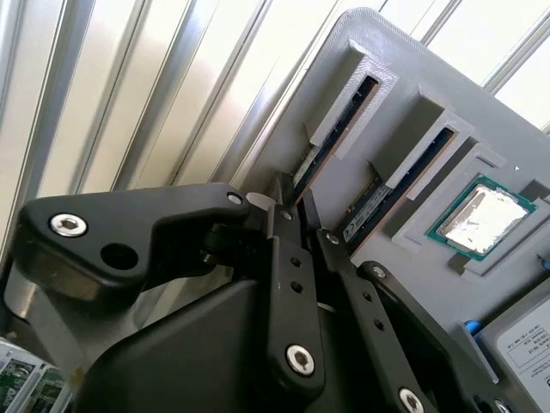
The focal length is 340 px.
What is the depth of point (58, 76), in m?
0.142
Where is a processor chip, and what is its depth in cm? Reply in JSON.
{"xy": [480, 216], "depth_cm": 15.6}
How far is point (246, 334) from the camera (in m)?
0.072
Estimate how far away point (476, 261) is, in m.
0.174
